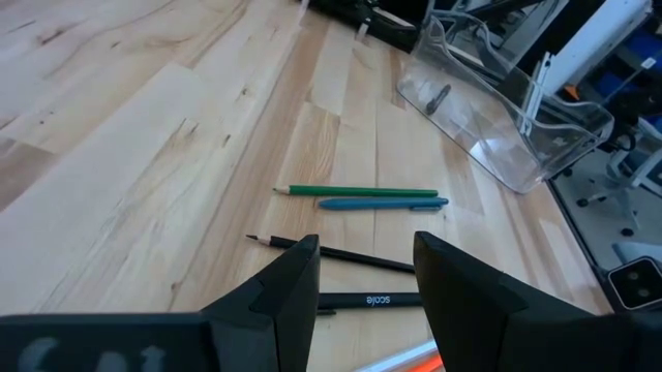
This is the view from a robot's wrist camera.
The teal pen at pixel <383, 203> lies at a distance from the green pencil at pixel <361, 190> of about 2.2 centimeters.
The camera sees the green pencil at pixel <361, 190> at a depth of 30.1 centimeters.
In camera coordinates, point <498, 351> has a depth of 6.0 centimeters.
The teal pen at pixel <383, 203> lies at roughly 30.1 centimeters from the camera.
Point <600, 48> and point <25, 209> are 467.6 centimeters apart.
The estimated depth of point <155, 225> from the camera is 20.6 centimeters.
